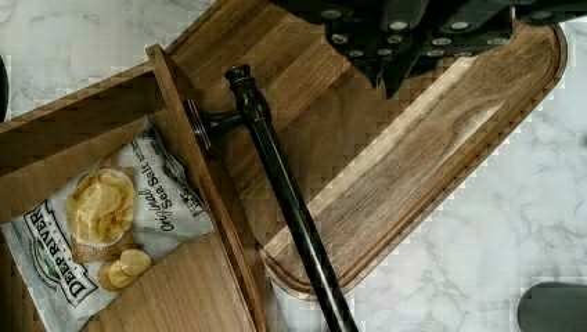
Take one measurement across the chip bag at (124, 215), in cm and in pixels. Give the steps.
Actual span ≈ 17.8 cm
Opposite edges: (29, 287), (183, 172)
Span in pixels = √((183 − 29)² + (287 − 172)²) = 192 px
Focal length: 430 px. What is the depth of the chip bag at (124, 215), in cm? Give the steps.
Distance from the camera = focal length × actual span / span in pixels = 430 × 17.8 / 192 = 39.9 cm
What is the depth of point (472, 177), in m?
0.436
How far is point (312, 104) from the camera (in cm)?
44.5
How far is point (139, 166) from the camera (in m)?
0.384
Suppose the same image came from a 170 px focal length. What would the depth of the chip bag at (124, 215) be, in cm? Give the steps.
Distance from the camera = focal length × actual span / span in pixels = 170 × 17.8 / 192 = 15.8 cm
